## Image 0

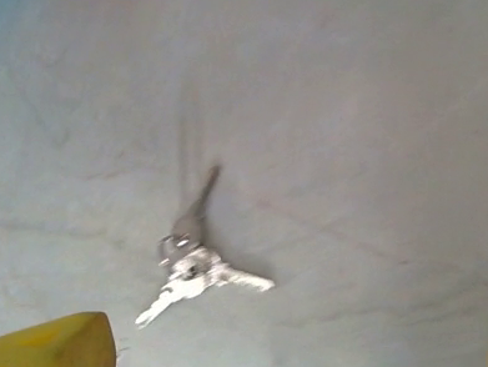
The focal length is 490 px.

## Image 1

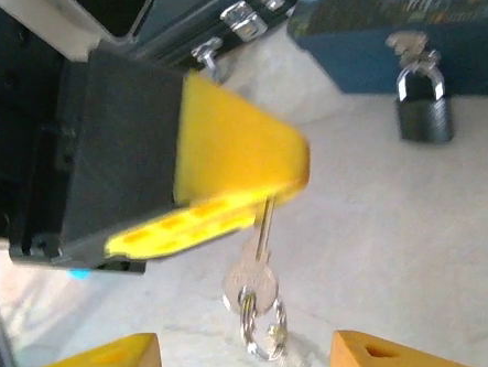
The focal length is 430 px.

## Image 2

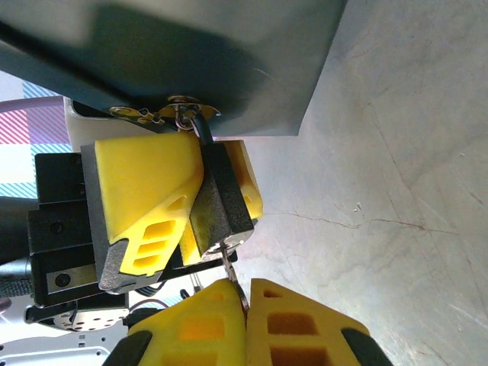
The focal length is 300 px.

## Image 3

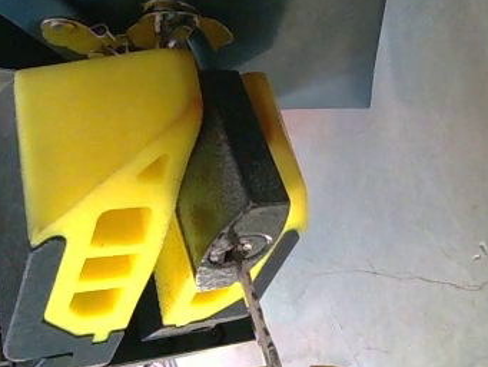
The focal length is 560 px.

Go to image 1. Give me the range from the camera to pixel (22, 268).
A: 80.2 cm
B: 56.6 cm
B
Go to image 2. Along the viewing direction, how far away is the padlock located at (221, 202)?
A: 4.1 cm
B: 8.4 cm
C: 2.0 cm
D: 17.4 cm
B
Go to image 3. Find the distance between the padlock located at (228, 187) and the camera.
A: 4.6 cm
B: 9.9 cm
B
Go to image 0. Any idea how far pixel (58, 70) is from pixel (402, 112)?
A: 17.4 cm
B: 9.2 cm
A
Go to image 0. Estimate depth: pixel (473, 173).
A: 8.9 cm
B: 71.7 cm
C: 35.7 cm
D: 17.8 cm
D
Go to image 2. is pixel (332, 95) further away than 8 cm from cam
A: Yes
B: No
A
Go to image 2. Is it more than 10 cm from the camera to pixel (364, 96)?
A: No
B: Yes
B
